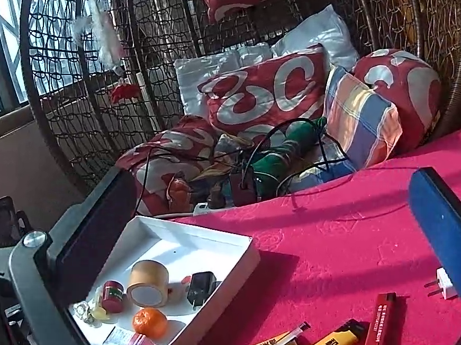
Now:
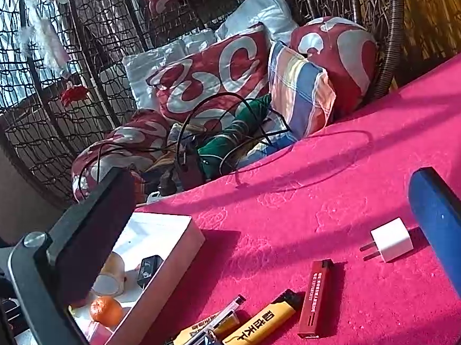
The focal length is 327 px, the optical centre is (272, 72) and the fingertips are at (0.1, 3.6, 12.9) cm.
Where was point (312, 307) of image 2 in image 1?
[377, 337]
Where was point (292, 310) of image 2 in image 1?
[356, 339]
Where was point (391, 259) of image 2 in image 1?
[452, 296]
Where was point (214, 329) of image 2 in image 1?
out of view
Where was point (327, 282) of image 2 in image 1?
[391, 315]
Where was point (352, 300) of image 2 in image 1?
[413, 332]
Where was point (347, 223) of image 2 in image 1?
[409, 259]
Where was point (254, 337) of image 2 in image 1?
out of view
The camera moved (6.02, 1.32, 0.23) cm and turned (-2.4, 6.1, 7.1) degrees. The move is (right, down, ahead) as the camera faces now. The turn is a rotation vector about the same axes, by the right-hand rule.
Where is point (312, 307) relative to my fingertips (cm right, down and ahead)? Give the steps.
In image 1: (377, 337)
Lens distortion: too large to triangulate
Depth ≈ 21.0 cm
Right of the camera ≈ 3.2 cm
Down from the camera ≈ 18.8 cm
Offset = (right, down, depth) − fingertips = (3.2, 18.8, 21.0) − (0.1, 3.6, 12.9) = (3.1, 15.2, 8.1) cm
Between the fingers? no
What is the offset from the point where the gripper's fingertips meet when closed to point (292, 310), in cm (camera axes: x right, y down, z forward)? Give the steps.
In image 1: (356, 339)
Lens distortion: too large to triangulate
Depth ≈ 21.7 cm
Right of the camera ≈ 1.7 cm
Down from the camera ≈ 19.8 cm
Offset = (right, down, depth) − fingertips = (1.7, 19.8, 21.7) − (0.1, 3.6, 12.9) = (1.6, 16.2, 8.8) cm
Between the fingers? no
